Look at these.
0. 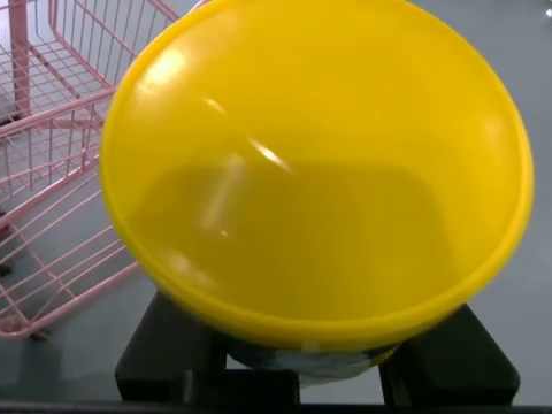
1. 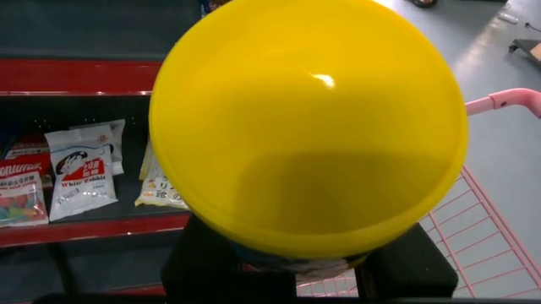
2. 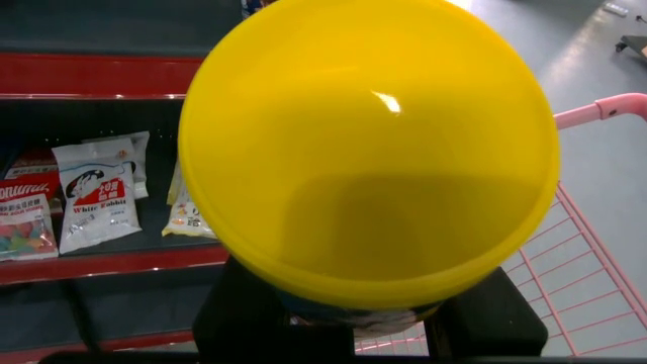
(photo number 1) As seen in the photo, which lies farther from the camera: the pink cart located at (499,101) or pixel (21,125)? Pixel (21,125)
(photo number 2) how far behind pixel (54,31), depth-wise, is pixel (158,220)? 332 millimetres
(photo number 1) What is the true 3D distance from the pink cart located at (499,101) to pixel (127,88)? 573 millimetres
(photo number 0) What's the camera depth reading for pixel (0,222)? 917 millimetres
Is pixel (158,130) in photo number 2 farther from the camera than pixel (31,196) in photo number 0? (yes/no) No
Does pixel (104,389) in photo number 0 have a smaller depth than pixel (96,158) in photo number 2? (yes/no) No
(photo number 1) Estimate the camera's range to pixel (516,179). 1613 millimetres
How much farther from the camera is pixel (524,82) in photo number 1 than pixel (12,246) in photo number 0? 1292 millimetres
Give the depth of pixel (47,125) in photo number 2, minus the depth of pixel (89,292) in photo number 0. -253 millimetres
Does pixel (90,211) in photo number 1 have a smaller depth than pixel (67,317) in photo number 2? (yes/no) Yes
